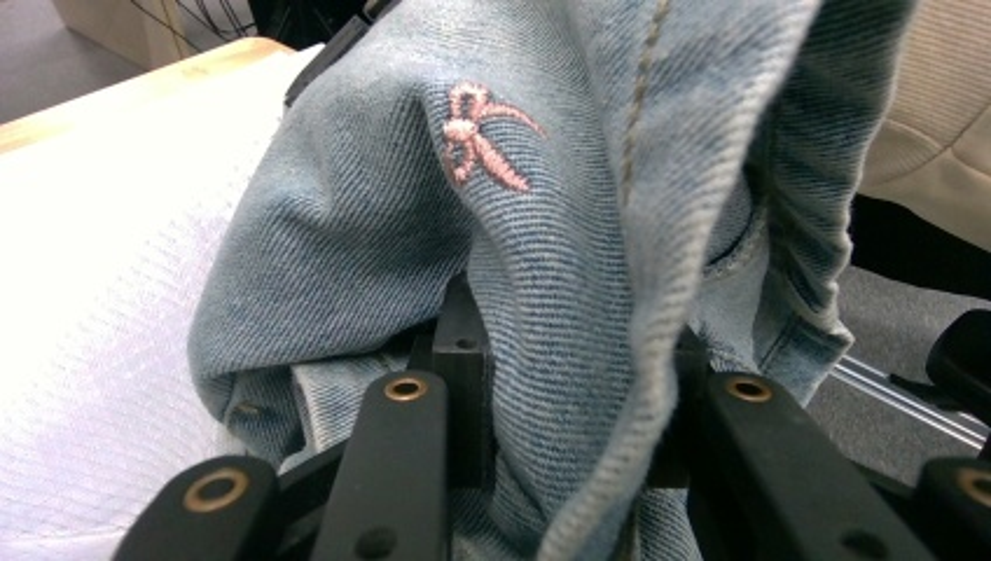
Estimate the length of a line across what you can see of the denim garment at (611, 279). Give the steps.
Physical size: about 13.0 cm
Endpoints: (211, 279), (833, 279)
Size in the image = 833 - 211 = 622 px
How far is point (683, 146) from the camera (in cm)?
6.5
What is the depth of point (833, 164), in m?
0.092
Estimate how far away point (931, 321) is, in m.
1.388
